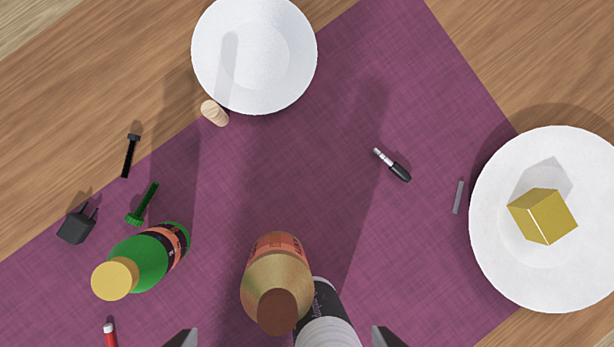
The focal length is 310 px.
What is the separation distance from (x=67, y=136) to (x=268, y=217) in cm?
24.5

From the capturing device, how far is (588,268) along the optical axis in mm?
399

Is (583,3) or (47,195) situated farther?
(583,3)

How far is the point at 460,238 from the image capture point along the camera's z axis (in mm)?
394

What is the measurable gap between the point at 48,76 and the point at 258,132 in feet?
0.80

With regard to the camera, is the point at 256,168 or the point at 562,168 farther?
the point at 562,168

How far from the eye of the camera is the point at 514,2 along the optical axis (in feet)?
1.30

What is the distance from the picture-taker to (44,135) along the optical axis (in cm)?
34.6

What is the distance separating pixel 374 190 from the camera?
15.06 inches

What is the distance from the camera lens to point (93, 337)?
354 millimetres

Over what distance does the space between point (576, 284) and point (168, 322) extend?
49.3 cm

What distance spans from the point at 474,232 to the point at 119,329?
42.5 cm

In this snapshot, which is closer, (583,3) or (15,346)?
(15,346)

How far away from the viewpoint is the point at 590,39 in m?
0.41

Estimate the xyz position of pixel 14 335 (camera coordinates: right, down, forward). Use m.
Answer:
(-0.328, 0.182, 0.346)

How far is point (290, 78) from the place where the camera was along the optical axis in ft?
1.19

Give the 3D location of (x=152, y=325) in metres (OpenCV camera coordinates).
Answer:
(-0.178, 0.176, 0.360)

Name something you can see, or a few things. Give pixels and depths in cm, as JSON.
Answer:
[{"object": "plug", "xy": [394, 166], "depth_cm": 37.1}, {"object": "bolt", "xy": [141, 208], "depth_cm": 34.5}, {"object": "bottle", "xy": [277, 283], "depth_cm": 24.5}, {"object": "cylinder", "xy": [214, 113], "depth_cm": 30.1}, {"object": "plate", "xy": [254, 51], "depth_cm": 36.3}]
